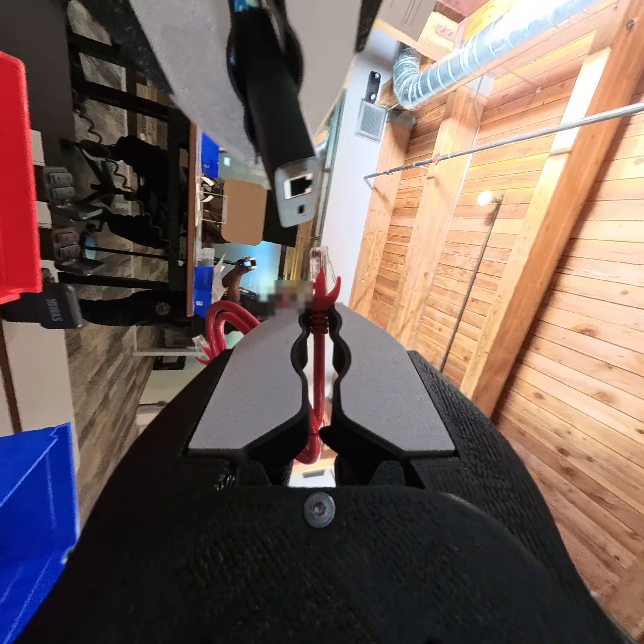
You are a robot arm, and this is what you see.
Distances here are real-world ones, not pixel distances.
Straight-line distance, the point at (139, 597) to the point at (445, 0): 3.65 meters.
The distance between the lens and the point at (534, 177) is 2.28 meters.
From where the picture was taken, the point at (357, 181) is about 3.88 meters away.
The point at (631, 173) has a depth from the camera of 1.75 meters.
